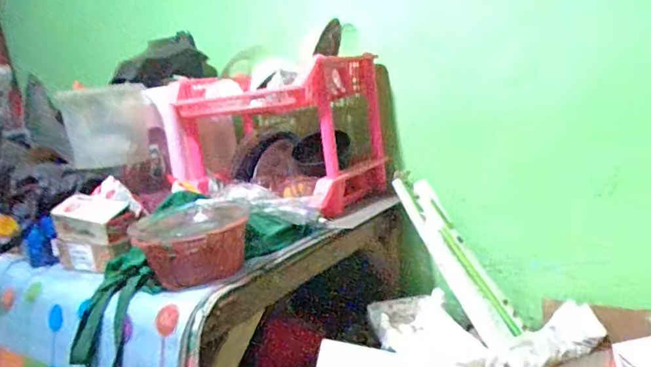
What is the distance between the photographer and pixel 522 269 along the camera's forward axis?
1.26m

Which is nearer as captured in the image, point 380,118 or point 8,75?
point 380,118

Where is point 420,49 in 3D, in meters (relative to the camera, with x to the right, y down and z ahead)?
(0.253, -0.357, 1.353)

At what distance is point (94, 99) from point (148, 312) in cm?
76.4

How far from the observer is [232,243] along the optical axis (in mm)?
874

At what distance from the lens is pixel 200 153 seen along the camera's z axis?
4.363 ft

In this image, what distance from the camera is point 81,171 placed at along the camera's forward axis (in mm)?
1255

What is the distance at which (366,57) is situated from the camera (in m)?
1.24

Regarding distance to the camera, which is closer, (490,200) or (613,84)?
(613,84)

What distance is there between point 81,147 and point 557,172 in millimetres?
1171

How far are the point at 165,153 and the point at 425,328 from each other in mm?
781

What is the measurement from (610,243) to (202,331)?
926 mm

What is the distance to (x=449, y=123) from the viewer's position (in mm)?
1298

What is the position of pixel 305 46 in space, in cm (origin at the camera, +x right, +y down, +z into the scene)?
(-4.2, -28.7, 106.3)

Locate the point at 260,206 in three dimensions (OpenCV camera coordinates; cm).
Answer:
(-12.2, 4.3, 95.6)

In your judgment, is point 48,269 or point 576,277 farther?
point 576,277

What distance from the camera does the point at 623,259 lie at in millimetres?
1144

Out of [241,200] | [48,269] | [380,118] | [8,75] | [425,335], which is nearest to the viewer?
[241,200]

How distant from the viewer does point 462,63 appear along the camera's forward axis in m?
1.26

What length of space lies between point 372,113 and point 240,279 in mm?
614

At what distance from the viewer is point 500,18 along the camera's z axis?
4.069 ft

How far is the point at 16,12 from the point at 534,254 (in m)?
1.40

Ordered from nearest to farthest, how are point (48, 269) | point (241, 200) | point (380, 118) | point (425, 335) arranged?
point (241, 200)
point (48, 269)
point (425, 335)
point (380, 118)
